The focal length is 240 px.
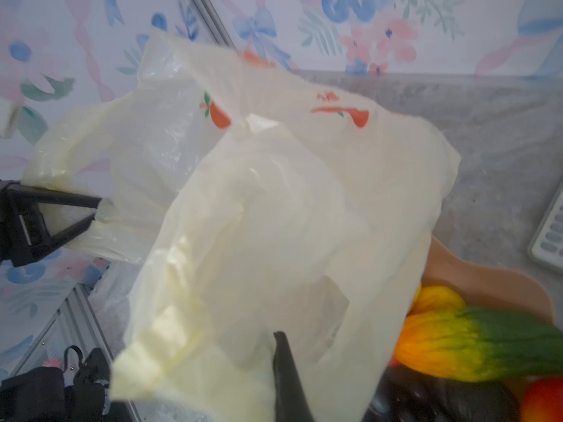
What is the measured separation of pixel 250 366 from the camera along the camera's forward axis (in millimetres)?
74

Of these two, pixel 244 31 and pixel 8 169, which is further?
pixel 244 31

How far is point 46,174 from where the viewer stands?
218 mm

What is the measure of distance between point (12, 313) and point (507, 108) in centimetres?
101.5

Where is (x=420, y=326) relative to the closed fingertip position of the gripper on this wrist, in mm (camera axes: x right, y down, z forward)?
(127, 45, 120)

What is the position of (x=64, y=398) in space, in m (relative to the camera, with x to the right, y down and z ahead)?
(-0.311, 0.253, 0.324)

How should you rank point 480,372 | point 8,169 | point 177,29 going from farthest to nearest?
point 177,29 → point 8,169 → point 480,372

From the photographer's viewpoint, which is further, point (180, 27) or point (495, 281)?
point (180, 27)

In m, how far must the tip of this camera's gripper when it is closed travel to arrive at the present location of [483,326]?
0.204

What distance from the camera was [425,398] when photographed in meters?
0.228

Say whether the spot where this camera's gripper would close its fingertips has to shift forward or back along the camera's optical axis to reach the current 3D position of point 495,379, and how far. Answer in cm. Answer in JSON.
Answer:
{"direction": "forward", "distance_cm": 10.2}

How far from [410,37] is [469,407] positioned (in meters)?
0.487

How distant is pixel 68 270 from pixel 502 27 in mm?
952

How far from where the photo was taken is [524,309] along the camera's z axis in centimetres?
22.0

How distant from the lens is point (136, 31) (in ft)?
1.711

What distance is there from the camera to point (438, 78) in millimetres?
427

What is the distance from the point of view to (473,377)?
19.7 centimetres

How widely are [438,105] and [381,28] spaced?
0.548ft

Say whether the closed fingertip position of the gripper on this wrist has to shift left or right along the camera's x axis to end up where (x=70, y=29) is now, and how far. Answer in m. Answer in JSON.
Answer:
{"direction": "left", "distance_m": 0.403}

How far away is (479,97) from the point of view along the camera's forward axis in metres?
0.376

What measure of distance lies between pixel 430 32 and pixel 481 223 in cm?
30.1

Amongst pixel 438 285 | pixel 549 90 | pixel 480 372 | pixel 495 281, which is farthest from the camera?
pixel 549 90

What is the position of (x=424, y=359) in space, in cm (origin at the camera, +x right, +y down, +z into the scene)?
(12.0, 11.7, 20.4)

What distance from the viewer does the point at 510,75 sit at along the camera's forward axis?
1.265 ft

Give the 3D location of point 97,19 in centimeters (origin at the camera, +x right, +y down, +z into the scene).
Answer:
(-37.5, -36.7, 46.6)

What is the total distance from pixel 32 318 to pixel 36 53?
554 mm

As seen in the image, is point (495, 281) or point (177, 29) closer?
point (495, 281)
